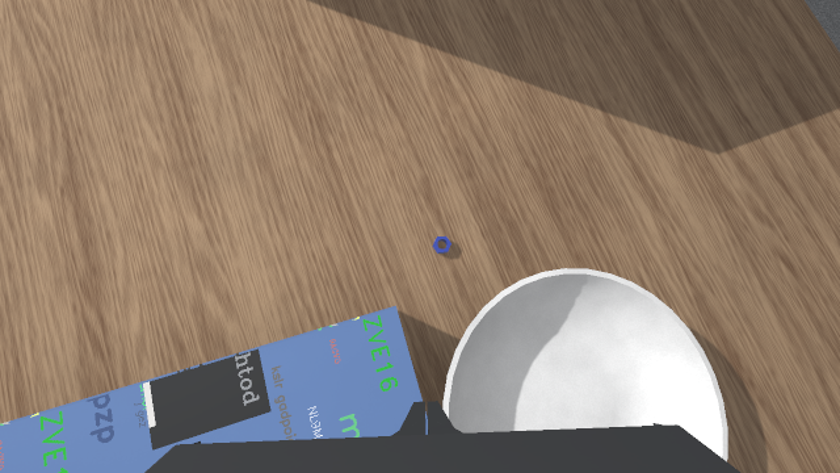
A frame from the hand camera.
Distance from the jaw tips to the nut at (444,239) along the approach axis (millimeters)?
99 mm.
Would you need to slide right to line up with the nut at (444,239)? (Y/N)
Y.
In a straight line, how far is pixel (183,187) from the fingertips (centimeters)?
19.5 cm.
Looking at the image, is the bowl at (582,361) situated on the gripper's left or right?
Right.
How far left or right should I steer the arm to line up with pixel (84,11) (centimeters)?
22.1 cm to the left.
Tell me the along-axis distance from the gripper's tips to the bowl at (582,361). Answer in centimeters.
8.9 cm.
